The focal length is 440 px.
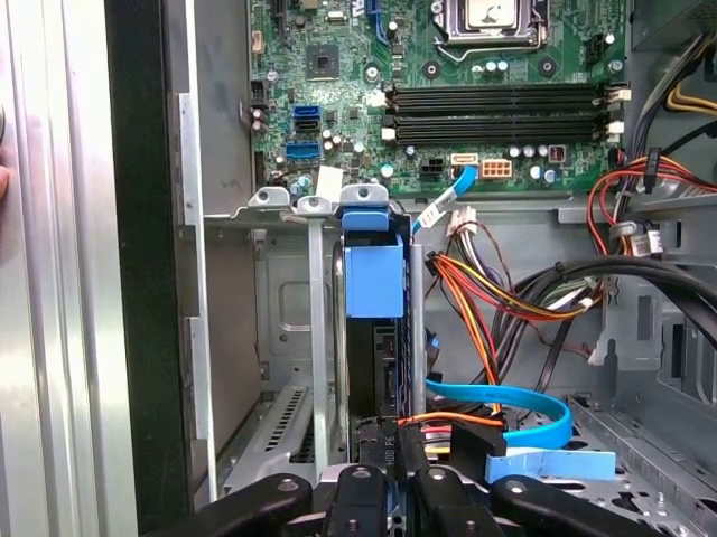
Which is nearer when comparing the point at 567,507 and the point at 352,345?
the point at 567,507

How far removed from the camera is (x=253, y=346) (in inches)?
12.10

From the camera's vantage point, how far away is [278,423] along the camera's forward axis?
252mm

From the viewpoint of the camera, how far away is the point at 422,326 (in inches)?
6.89

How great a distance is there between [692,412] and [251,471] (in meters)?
0.23

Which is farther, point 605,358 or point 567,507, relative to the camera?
point 605,358

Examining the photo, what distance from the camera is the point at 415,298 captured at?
173mm

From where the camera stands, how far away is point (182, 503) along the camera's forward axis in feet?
0.51

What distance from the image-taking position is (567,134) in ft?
0.95

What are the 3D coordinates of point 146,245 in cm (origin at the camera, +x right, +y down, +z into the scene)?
(-7.1, -1.0, 14.8)

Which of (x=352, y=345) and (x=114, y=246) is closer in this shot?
(x=352, y=345)

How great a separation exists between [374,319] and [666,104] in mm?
244

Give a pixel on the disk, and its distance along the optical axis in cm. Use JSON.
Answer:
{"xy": [372, 337], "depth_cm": 16.9}

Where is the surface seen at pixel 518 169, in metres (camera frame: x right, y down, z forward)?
(0.107, -0.070, 0.295)

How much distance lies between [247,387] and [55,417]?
7.09 inches

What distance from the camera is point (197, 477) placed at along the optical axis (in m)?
0.16

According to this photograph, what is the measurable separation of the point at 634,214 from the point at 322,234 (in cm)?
21.3

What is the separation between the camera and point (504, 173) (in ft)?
0.95
